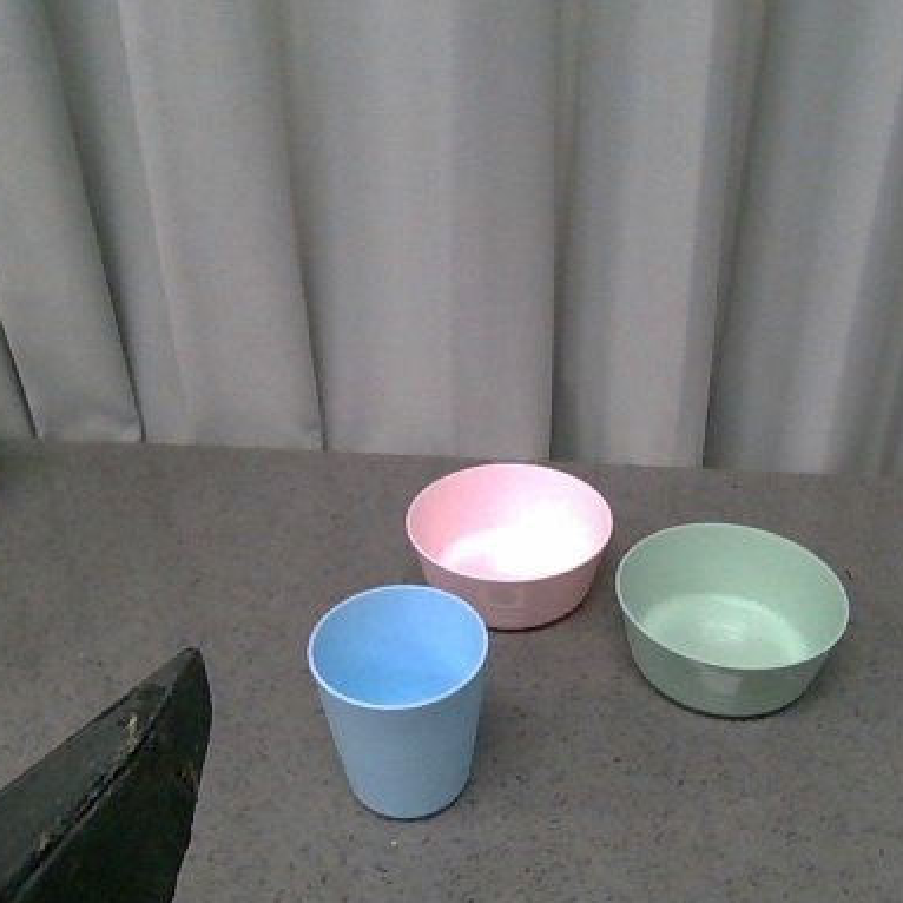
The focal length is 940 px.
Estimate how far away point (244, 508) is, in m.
0.65
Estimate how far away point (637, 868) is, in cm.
40.2
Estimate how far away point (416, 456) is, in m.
0.71
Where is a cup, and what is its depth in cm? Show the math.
Pixel: (399, 651)
Edge pixels: (397, 585), (397, 816)
Apparent span = 816 - 585 = 231 px
Actual span: about 10.3 cm
Depth = focal length * actual span / apparent span = 940 * 10.3 / 231 = 41.9 cm
